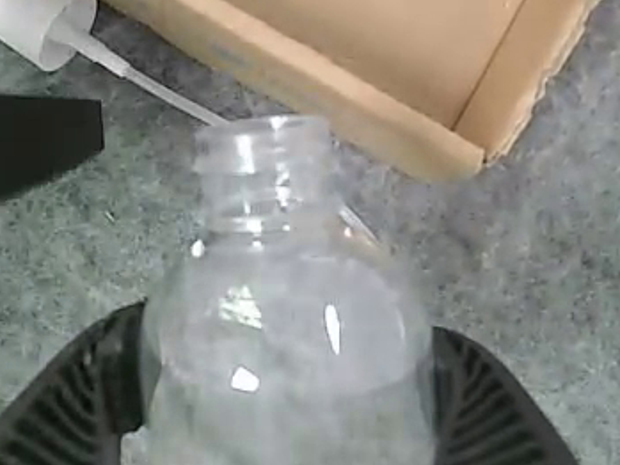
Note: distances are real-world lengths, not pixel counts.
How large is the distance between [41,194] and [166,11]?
0.214 ft

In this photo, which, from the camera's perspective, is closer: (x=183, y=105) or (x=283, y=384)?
(x=283, y=384)

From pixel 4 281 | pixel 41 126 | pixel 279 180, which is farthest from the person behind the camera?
pixel 4 281

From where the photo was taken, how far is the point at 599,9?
23.2cm

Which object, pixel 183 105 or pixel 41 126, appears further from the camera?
pixel 183 105

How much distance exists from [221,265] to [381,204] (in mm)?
109

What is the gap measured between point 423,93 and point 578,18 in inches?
1.91

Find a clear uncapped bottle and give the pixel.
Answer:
(281, 322)

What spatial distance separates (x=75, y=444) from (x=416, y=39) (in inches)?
6.32

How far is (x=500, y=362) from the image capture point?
0.384ft

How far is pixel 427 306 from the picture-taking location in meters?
0.221

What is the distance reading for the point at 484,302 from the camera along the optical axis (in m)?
0.223

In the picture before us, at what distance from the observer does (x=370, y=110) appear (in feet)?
0.546

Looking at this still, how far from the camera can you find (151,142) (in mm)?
217

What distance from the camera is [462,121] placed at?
0.711 ft

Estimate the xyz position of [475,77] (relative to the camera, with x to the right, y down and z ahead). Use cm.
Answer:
(4.7, -4.4, 22.6)

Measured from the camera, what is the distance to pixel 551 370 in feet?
0.732

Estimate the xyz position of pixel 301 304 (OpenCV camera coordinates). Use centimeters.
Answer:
(-0.1, 1.0, 11.7)
